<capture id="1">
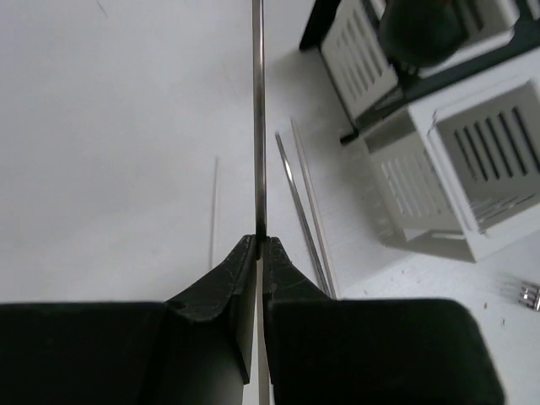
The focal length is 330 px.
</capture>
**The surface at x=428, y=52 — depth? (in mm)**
170

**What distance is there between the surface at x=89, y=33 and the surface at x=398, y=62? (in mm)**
281

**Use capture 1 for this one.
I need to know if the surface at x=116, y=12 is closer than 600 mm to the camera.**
yes

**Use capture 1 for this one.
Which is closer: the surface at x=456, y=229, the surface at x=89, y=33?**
surface at x=456, y=229

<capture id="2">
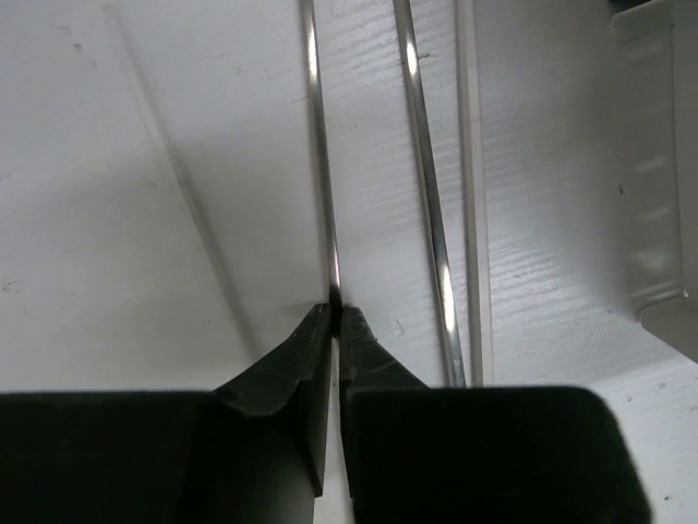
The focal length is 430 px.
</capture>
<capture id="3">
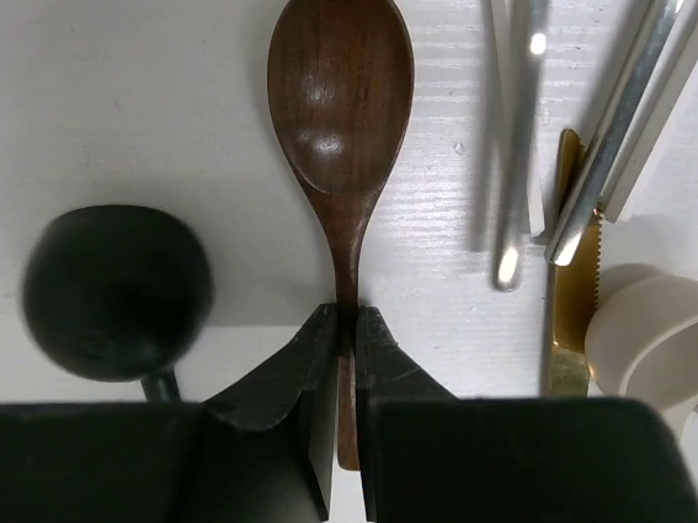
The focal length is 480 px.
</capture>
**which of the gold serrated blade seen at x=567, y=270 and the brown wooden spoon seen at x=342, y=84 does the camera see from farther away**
gold serrated blade

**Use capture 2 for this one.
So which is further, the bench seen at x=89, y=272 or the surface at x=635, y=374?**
surface at x=635, y=374

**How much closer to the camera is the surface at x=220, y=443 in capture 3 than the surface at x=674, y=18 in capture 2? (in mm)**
82

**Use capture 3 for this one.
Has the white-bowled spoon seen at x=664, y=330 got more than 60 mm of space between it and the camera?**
yes

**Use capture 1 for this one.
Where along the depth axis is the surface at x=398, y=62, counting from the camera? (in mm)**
199

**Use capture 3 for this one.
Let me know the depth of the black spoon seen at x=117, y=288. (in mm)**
120

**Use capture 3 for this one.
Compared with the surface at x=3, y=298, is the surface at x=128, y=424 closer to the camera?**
yes

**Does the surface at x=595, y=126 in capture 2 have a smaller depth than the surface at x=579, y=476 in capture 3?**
no

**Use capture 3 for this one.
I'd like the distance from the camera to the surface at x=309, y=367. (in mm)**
94

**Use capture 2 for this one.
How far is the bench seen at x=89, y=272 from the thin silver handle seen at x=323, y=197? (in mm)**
84

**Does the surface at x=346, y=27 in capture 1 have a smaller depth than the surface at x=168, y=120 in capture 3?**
no

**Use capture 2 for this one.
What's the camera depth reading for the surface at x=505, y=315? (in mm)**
156

